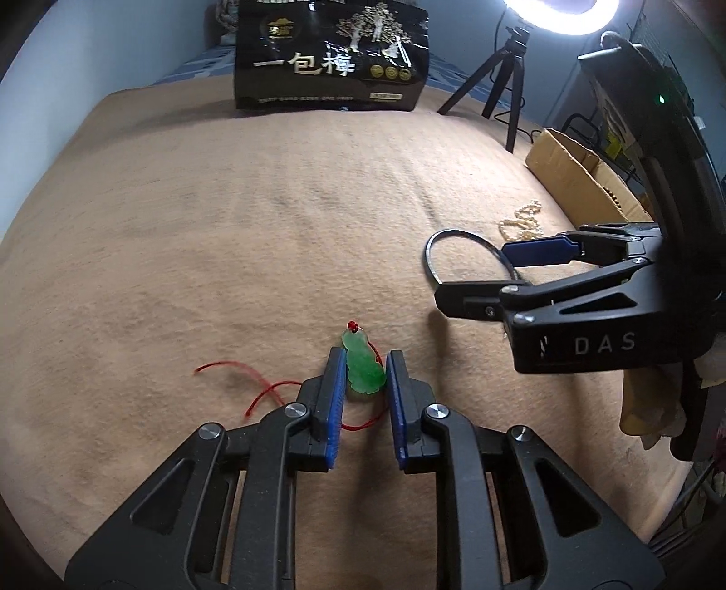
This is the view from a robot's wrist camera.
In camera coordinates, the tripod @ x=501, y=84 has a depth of 33.0 cm.
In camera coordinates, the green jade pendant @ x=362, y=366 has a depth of 12.0 cm.
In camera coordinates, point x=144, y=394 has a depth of 9.2 cm.
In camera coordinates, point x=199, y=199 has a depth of 16.2 cm.
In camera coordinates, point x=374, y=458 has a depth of 10.2 cm.
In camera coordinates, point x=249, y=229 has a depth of 15.5 cm.
